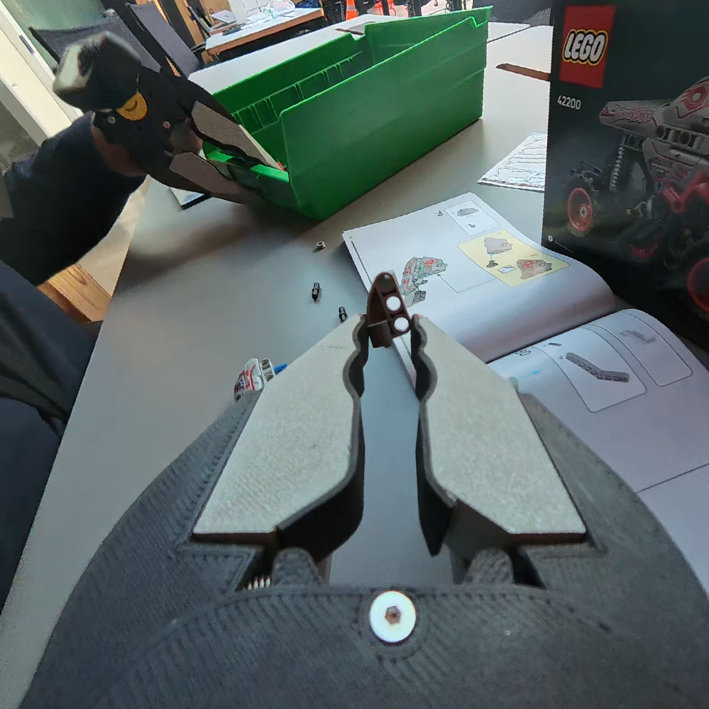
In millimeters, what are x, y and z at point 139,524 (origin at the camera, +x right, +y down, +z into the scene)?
(-36, 29, 69)

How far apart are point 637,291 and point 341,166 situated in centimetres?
28.5

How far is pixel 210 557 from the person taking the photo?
63 millimetres

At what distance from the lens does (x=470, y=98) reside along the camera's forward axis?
17.04 inches

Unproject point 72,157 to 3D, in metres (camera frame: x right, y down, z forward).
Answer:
(-0.277, -0.199, 0.414)

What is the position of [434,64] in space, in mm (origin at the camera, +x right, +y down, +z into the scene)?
(84, -294, 379)

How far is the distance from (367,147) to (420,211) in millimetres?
96

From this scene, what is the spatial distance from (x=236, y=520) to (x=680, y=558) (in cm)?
7.3

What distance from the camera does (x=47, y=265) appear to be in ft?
1.514

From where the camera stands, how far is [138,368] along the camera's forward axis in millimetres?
315

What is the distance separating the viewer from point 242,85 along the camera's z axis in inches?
18.70

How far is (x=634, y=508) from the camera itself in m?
0.063

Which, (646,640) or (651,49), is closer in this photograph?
(646,640)

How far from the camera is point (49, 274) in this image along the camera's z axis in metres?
0.470

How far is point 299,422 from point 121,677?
48 mm

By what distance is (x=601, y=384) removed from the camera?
0.547ft

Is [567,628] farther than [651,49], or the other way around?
[651,49]

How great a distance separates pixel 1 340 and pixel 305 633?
354 millimetres

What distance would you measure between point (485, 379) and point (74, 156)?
1.603ft

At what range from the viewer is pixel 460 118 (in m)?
0.439
